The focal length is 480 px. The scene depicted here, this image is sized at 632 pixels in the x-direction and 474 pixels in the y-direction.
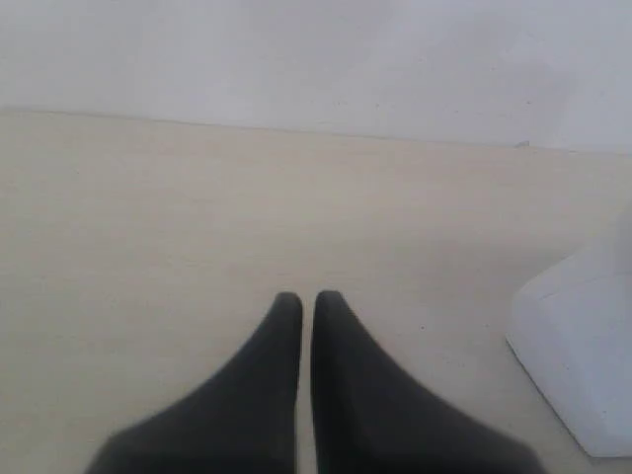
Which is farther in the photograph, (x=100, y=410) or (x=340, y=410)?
(x=100, y=410)

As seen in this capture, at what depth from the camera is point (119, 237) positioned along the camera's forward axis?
44.4 cm

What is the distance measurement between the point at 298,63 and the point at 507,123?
304 millimetres

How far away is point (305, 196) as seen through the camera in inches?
21.18

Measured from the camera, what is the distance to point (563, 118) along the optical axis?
0.684 m

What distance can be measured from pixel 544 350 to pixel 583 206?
1.035 ft

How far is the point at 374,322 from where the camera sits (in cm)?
38.2

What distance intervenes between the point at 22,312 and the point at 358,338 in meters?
0.350

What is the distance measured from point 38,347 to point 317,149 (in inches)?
15.89

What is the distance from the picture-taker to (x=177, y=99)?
0.645 meters

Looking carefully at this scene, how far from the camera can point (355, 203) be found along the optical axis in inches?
20.93

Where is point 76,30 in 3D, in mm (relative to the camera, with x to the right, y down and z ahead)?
(-285, -222, 591)

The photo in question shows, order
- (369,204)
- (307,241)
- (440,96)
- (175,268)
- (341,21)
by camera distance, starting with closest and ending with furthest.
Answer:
(175,268), (307,241), (369,204), (341,21), (440,96)

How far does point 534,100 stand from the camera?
2.191 ft

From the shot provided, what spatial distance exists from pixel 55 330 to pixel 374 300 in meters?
0.240

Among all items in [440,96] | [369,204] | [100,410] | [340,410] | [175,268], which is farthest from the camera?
[440,96]

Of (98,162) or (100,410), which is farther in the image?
(98,162)

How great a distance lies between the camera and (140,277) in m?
0.401

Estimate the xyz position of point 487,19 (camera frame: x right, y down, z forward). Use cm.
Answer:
(21.4, -24.2, 60.6)

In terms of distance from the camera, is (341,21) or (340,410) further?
(341,21)

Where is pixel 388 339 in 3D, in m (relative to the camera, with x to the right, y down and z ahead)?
(0.056, 0.094, 0.368)

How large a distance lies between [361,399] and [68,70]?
0.666 meters

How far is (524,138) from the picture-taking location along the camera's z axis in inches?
27.56
